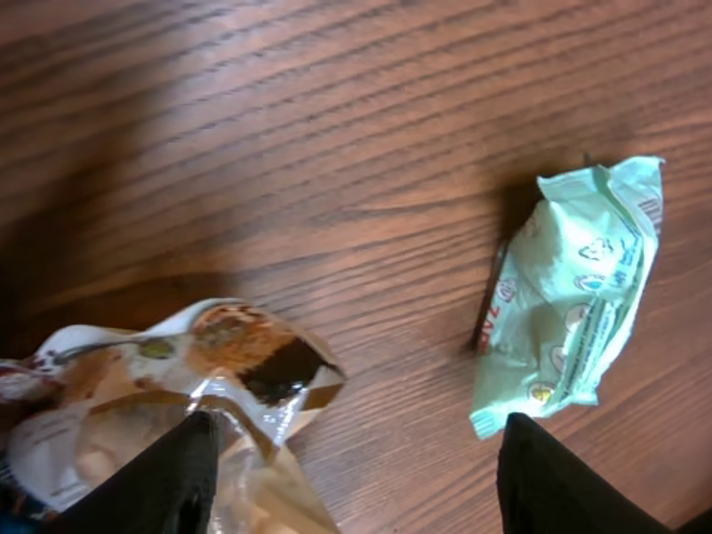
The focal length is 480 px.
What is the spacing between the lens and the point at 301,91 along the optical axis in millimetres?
155

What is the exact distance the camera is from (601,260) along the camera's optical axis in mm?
181

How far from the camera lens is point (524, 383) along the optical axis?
20.0cm

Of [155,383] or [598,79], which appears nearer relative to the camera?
[155,383]

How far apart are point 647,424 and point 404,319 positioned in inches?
9.08

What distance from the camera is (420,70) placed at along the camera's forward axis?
0.550ft

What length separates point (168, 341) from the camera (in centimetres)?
12.3

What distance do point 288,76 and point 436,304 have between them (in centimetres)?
11.3

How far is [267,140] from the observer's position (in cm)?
15.7

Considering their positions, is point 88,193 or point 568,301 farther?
point 568,301

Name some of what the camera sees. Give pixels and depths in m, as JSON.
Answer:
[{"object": "tan cookie packet", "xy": [174, 384], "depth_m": 0.119}, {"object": "mint packet", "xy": [576, 297], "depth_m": 0.189}]

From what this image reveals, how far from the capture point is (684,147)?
235 millimetres

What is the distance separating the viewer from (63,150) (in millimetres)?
136

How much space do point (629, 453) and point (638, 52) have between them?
265 mm

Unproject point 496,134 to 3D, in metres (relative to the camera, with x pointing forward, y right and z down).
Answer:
(0.190, 0.055, -0.052)

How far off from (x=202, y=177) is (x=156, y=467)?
0.102 metres

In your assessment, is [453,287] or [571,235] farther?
[453,287]

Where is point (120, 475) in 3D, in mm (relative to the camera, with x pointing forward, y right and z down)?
(69, -34, 30)
